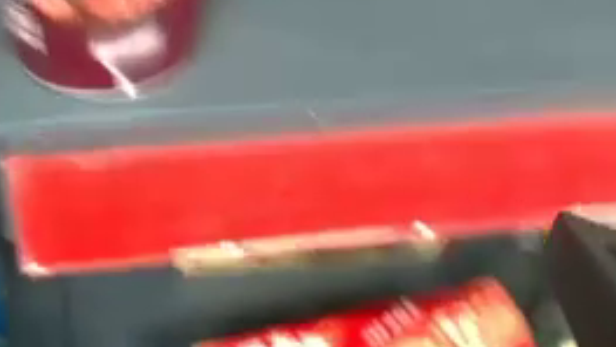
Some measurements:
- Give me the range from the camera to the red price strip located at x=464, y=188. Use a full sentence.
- The estimated depth of the red price strip located at x=464, y=188 from the camera is 275 millimeters.
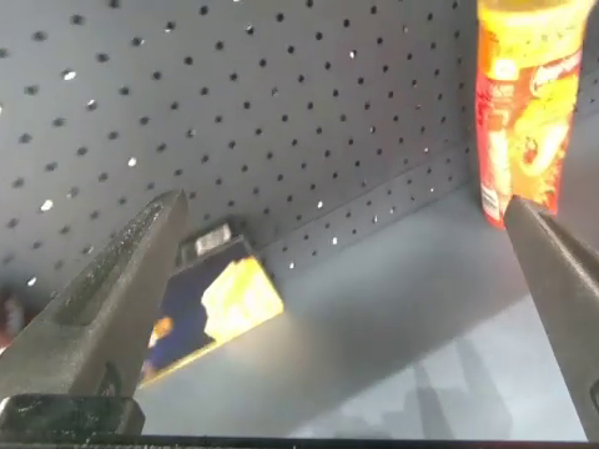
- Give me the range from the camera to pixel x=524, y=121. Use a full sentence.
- The estimated depth of pixel x=524, y=121 from the camera is 320 millimeters.
